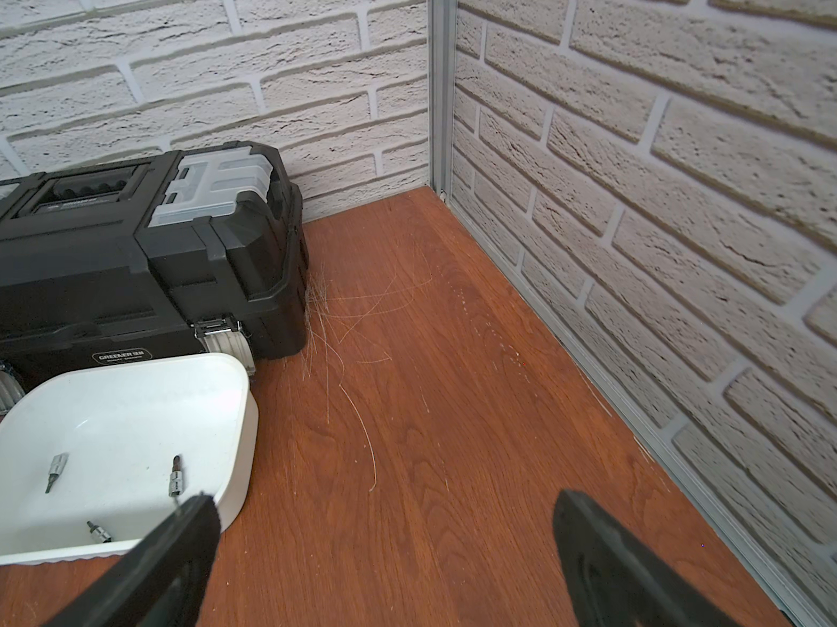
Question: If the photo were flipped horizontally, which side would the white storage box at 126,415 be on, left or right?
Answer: Right.

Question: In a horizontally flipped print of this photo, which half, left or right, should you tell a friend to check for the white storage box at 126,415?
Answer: Right.

